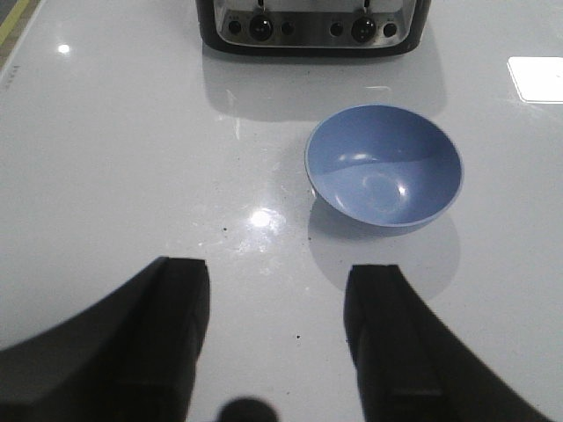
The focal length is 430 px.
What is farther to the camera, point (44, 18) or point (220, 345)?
point (44, 18)

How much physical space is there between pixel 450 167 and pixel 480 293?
0.356ft

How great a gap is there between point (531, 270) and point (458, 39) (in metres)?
0.321

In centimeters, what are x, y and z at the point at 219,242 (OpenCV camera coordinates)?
(-5.7, 4.6, 39.0)

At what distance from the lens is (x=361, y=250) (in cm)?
38.6

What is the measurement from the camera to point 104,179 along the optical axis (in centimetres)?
43.0

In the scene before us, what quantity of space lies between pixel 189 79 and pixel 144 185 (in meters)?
0.157

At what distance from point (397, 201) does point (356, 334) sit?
32.4 centimetres

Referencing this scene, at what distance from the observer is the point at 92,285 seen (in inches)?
14.44

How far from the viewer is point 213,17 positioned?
1.606 ft

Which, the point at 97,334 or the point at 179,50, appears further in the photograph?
the point at 179,50

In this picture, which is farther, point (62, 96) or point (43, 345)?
point (62, 96)

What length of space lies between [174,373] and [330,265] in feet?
1.002

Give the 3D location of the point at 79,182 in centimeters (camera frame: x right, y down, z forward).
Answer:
(-20.0, -0.9, 42.9)

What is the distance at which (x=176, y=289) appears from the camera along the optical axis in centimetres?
10.1

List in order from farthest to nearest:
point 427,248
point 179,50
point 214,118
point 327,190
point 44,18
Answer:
point 44,18
point 179,50
point 214,118
point 327,190
point 427,248

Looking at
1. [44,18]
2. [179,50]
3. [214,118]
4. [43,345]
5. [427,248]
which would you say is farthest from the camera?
[44,18]

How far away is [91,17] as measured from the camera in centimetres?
58.7

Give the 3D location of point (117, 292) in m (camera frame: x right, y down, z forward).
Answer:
(-0.036, 0.022, 0.094)

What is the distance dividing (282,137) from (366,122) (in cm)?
9.3

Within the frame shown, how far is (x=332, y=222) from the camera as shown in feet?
1.319

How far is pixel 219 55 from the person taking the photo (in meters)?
0.540

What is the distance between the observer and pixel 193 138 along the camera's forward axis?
1.516ft
